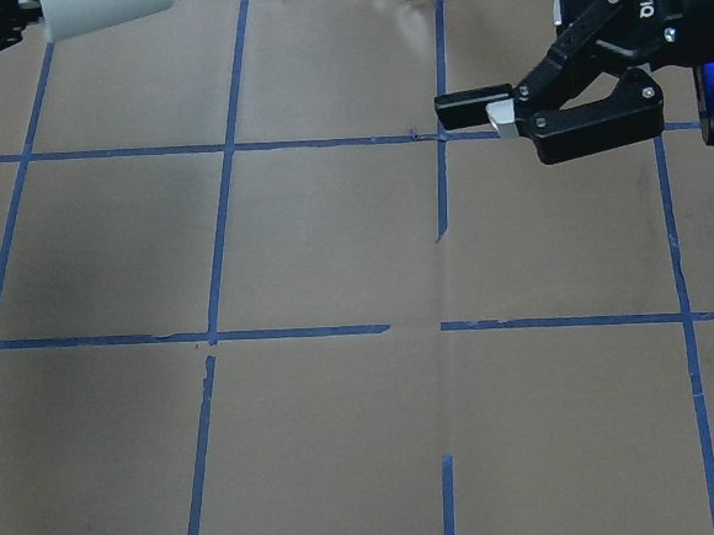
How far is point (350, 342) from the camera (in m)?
0.880
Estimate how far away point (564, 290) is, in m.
0.896
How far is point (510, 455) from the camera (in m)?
0.828
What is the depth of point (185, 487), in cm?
82.9
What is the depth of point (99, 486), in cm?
83.3
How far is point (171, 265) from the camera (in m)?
0.936
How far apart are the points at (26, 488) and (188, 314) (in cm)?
23.2
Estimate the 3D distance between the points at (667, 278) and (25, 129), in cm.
76.3
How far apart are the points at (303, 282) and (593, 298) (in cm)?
30.5
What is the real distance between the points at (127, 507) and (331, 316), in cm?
27.3
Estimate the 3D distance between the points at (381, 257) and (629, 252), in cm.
26.3
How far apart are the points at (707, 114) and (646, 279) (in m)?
0.451
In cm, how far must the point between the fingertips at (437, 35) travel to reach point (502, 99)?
6.0
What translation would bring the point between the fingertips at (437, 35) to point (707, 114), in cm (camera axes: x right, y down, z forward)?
14.2, 3.5, 2.1
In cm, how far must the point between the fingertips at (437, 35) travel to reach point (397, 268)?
48.9
